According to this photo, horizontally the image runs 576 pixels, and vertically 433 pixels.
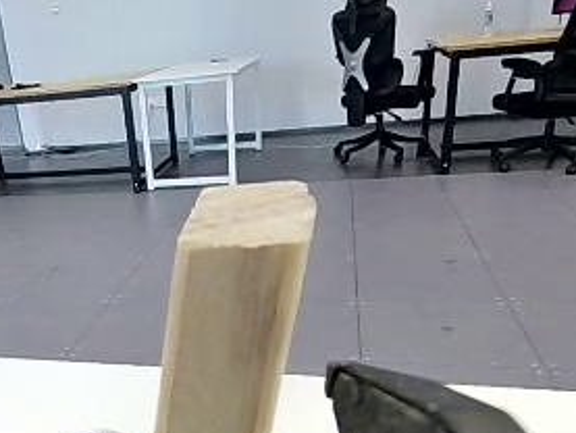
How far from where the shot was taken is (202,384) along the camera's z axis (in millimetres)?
94

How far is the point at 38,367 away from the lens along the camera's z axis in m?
0.493

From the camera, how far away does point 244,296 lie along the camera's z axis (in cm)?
9.1

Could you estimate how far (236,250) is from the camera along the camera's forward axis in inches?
3.53

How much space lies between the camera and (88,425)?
41.8 centimetres

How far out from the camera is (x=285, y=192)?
11.8cm
